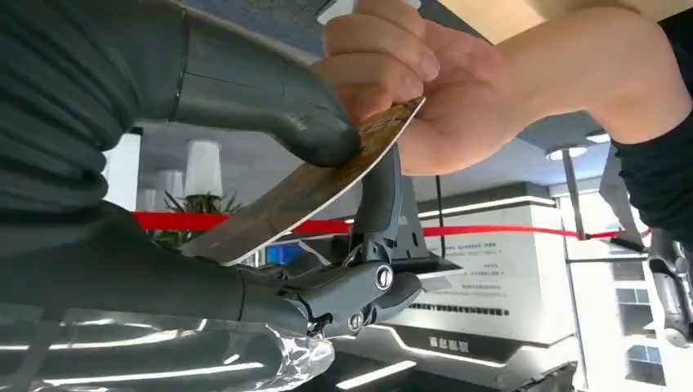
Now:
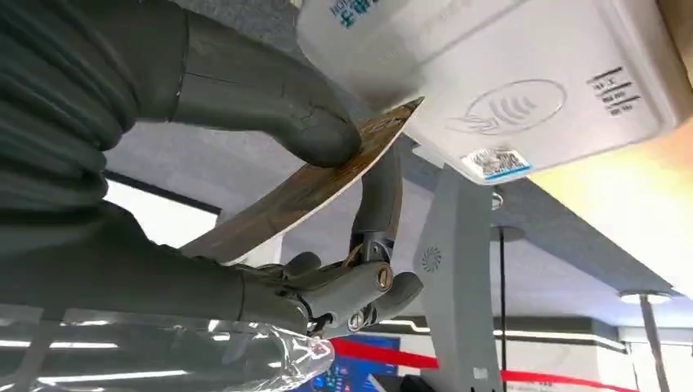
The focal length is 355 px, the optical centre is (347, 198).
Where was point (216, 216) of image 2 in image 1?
[139, 134]
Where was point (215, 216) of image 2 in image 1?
[137, 135]
